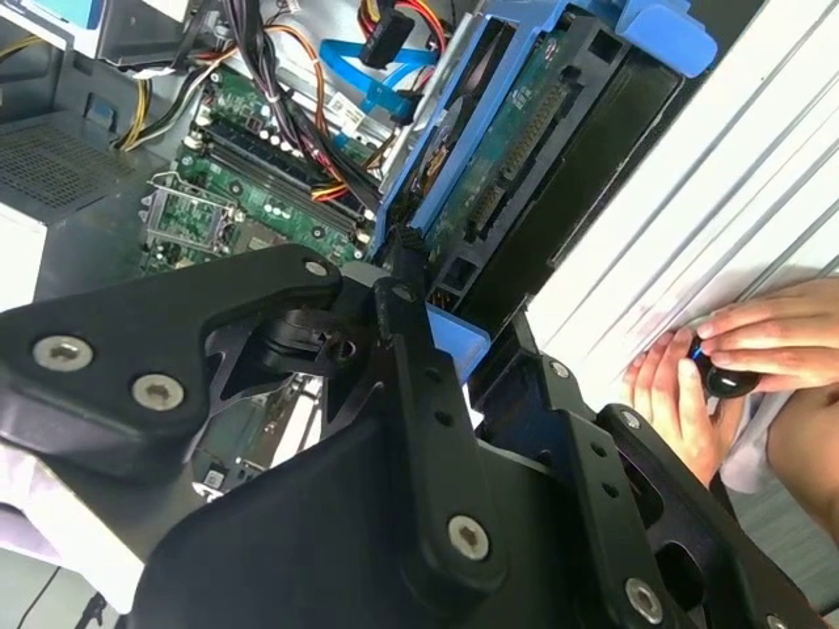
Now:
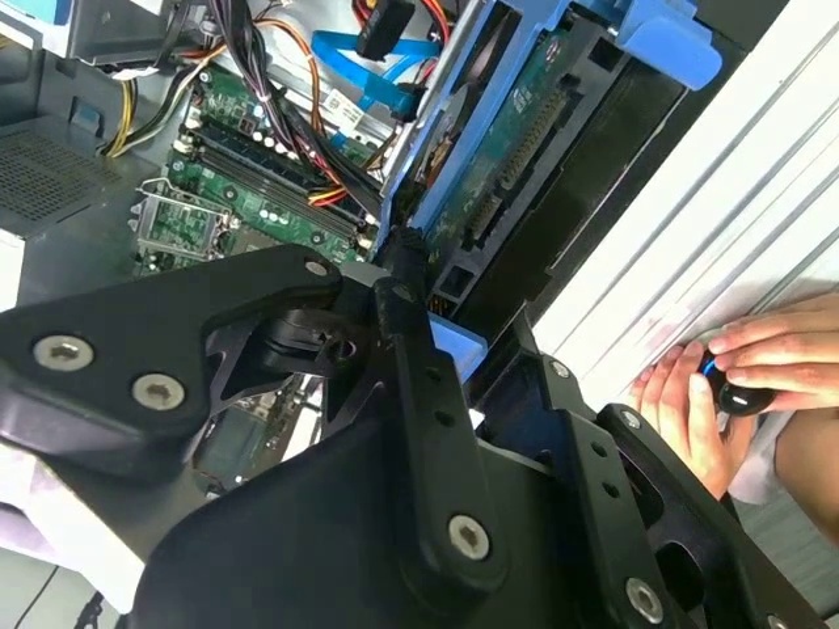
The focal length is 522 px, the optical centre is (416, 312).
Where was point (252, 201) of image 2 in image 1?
[257, 195]
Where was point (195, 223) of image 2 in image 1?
[202, 215]
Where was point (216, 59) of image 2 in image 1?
[227, 61]
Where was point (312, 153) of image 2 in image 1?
[316, 151]
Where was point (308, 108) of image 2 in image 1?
[313, 109]
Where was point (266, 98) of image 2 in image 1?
[275, 99]
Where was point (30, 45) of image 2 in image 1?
[63, 46]
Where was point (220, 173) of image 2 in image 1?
[227, 168]
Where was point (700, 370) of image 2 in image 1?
[689, 355]
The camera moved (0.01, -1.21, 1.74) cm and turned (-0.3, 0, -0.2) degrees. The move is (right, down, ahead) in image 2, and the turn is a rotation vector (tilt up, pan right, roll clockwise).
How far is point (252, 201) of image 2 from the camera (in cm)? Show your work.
In image 1: (257, 195)
Lens distortion: small
Without the rotation = (257, 195) rotated by (0.3, 0, 0.2) degrees = (257, 192)
Disparity in y = 192 − 201 = -9 px, too small to triangulate
Depth ≈ 40.7 cm
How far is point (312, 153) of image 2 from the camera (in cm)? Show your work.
In image 1: (316, 151)
Lens distortion: small
Without the rotation = (316, 151) rotated by (0.3, 0, 0.2) degrees = (316, 148)
Disparity in y = 148 − 153 = -5 px, too small to triangulate
Depth ≈ 33.2 cm
